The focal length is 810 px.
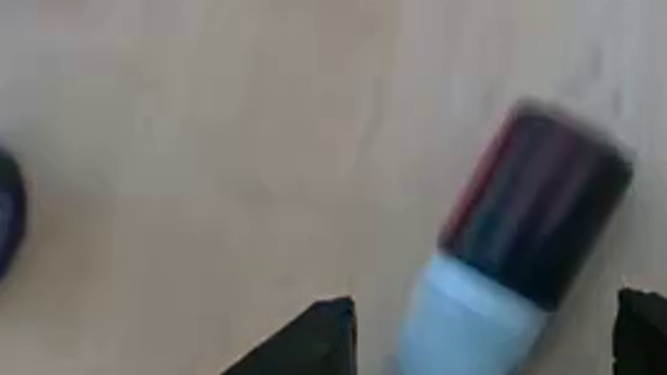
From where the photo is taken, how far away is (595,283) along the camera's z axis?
113mm

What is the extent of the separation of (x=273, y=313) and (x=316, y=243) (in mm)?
13

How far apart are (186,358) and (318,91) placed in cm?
4.9

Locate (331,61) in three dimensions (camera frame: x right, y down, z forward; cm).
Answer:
(0.0, -2.2, 13.9)

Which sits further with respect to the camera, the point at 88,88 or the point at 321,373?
the point at 88,88

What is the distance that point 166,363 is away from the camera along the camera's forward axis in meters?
0.135

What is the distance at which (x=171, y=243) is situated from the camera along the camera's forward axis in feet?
0.461

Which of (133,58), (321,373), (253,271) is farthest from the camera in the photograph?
(133,58)

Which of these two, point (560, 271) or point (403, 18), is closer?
point (560, 271)

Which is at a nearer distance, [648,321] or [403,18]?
[648,321]

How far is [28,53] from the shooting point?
6.41 inches

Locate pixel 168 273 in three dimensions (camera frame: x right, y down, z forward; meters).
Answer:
(-0.027, 0.014, 0.139)

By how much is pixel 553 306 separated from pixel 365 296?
30 millimetres

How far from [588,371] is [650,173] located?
0.030 metres

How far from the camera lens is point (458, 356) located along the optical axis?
109 mm

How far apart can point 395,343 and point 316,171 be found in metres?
0.032

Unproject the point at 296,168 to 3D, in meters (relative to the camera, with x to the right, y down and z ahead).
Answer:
(-0.006, -0.003, 0.136)

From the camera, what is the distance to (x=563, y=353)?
0.371ft

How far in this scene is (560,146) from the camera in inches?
4.28

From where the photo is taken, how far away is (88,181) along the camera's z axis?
0.150m

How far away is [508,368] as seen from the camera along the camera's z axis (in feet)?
0.363

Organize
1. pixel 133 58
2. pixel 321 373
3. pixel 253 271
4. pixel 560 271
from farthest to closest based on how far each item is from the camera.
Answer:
pixel 133 58 → pixel 253 271 → pixel 560 271 → pixel 321 373
